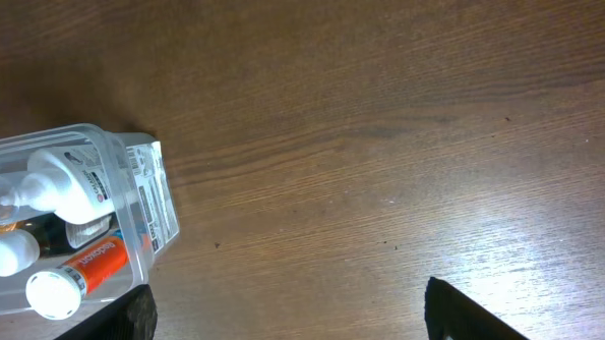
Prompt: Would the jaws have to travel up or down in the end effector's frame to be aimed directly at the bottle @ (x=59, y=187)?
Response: In the gripper's frame, the vertical direction toward the bottle @ (x=59, y=187) is down.

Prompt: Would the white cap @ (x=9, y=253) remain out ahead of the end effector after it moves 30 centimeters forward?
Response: no

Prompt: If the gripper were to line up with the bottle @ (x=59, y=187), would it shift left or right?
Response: Horizontally, the bottle @ (x=59, y=187) is offset from the gripper to the left.

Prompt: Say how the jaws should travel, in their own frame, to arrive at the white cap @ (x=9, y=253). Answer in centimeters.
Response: In gripper coordinates, the offset from the fingertips to the white cap @ (x=9, y=253) is 19.0 centimeters to the left, 7.2 centimeters down and 11.7 centimeters forward.

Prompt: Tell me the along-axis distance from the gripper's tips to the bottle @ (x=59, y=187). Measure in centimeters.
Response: In the pointing direction, the distance still to close between the jaws and the bottle @ (x=59, y=187) is 12.9 centimeters.

